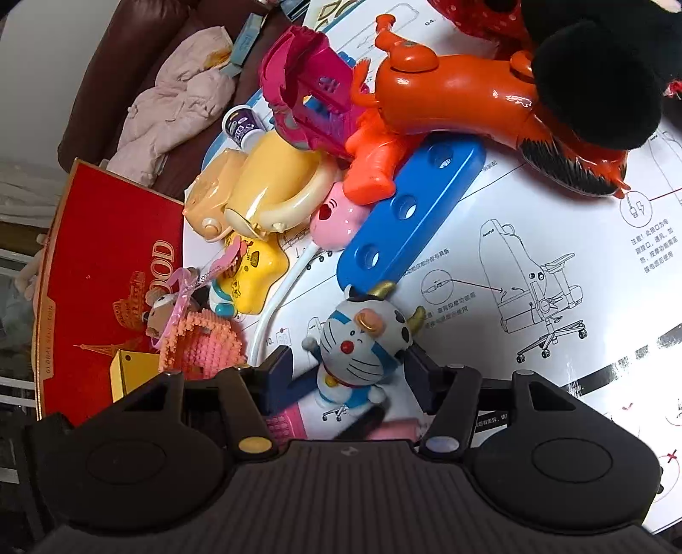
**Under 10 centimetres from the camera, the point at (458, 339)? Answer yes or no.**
No

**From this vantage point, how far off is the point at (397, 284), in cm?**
About 20.5 centimetres from the camera.

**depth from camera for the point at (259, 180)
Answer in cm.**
The depth is 23.3 centimetres.

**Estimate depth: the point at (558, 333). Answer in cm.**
It's roughly 13.9 centimetres from the lens.

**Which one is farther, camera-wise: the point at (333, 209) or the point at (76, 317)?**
The point at (76, 317), by depth.

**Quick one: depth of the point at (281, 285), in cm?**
The camera is 26.6 centimetres from the point at (281, 285).

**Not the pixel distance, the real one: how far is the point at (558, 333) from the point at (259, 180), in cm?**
The distance is about 22.7 centimetres.

